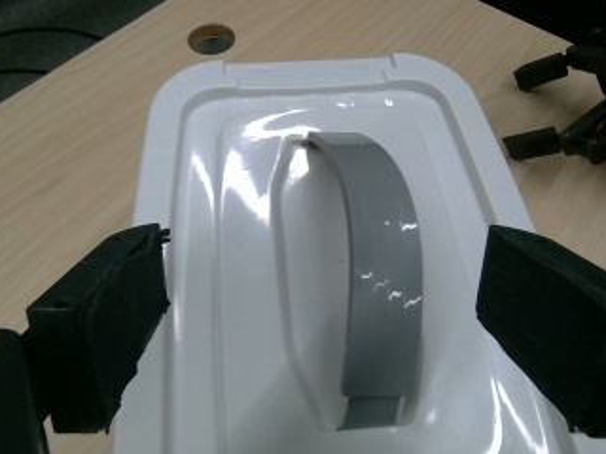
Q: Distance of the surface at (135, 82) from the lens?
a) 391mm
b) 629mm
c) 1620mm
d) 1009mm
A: a
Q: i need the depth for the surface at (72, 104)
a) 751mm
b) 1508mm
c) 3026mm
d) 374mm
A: d
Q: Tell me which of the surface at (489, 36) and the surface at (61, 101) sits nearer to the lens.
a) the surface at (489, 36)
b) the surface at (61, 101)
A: b
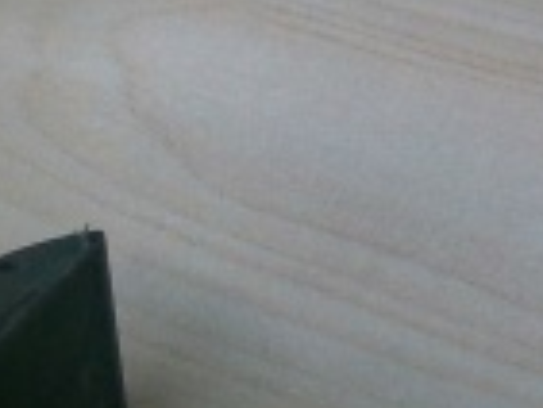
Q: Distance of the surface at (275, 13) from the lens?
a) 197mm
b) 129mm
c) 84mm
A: b
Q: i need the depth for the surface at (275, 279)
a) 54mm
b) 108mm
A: b
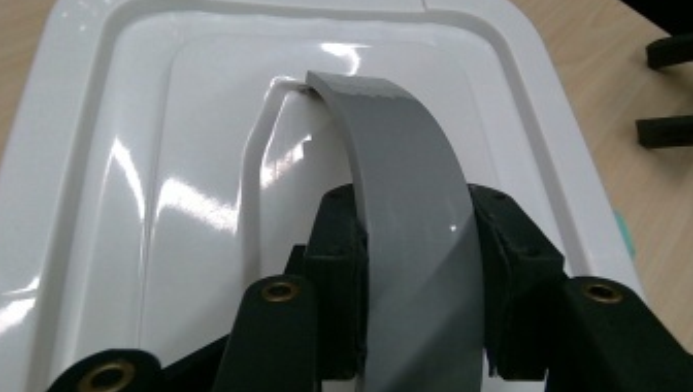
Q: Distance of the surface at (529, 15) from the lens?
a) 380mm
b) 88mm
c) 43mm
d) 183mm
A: a
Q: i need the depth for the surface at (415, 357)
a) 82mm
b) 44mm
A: a
